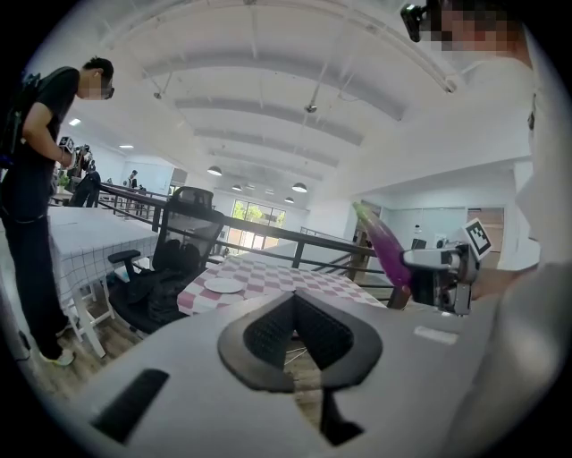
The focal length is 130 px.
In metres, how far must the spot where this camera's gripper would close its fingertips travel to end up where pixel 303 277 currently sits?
0.886

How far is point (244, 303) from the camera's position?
83mm

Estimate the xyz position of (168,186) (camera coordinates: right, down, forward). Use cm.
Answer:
(-491.4, -166.2, 430.2)

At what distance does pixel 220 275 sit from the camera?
0.672m

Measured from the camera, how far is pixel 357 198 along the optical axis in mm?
3844

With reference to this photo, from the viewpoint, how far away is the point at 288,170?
5.259 m

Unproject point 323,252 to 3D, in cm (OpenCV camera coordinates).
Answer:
(70.9, 53.3, 274.9)

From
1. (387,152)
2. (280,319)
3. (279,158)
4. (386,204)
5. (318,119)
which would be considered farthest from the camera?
(279,158)

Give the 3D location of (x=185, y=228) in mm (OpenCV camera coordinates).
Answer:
(-764, 10, 854)

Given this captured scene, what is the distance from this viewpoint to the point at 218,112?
288.6 centimetres

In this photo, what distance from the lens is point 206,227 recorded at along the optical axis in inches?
35.25

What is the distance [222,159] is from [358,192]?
218.75 inches

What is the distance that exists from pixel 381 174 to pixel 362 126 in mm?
1359

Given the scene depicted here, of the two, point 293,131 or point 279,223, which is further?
point 279,223

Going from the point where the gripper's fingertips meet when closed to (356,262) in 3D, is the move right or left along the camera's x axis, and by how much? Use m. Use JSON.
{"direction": "right", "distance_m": 1.561}

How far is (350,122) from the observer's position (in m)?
2.695

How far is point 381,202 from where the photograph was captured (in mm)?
3754

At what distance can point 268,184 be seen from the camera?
6077 mm

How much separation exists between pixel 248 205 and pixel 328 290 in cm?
580.8

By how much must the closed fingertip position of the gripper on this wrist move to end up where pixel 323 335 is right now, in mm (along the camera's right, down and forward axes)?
(14, 17, -37)

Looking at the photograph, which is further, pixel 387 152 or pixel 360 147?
pixel 360 147

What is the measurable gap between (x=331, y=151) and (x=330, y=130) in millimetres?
895

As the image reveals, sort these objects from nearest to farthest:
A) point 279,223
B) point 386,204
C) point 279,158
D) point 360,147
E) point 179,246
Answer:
point 179,246
point 360,147
point 386,204
point 279,158
point 279,223

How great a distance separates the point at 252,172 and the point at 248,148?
4.626 feet

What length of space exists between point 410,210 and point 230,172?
730.9 centimetres

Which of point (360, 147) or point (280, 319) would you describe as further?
point (360, 147)

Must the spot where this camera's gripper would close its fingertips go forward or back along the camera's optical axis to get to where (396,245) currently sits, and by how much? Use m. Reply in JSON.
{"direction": "forward", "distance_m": 0.074}
